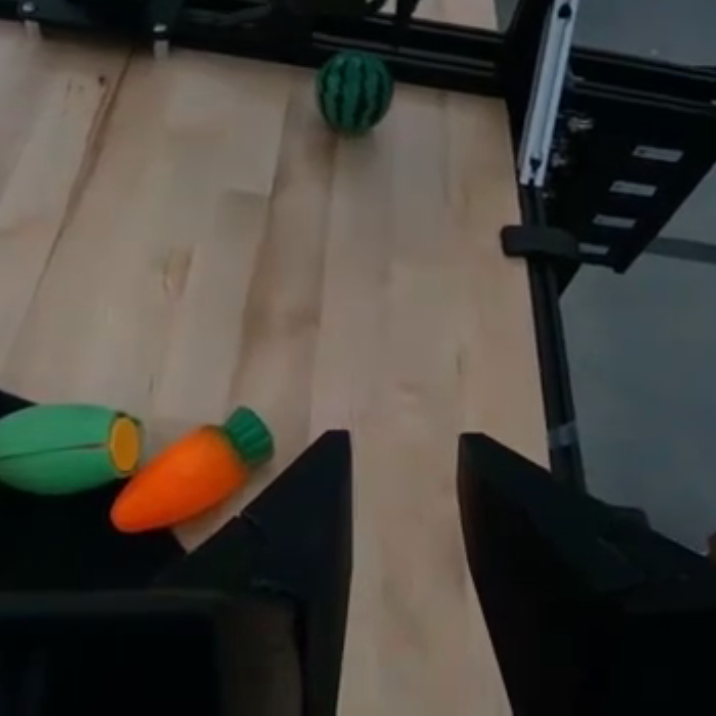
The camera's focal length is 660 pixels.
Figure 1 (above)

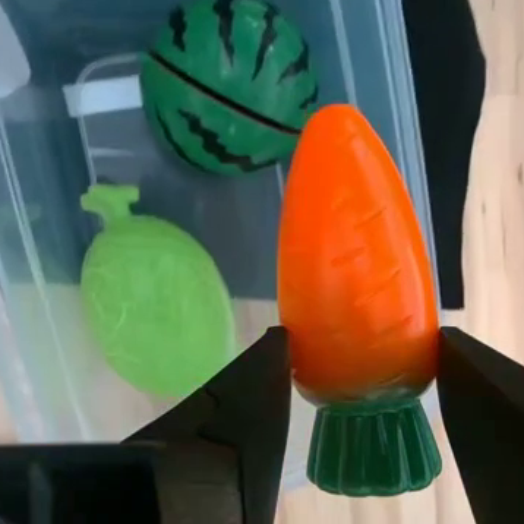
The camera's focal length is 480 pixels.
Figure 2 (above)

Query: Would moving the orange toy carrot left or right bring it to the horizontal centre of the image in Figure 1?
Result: right
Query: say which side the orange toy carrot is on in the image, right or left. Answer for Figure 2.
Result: right
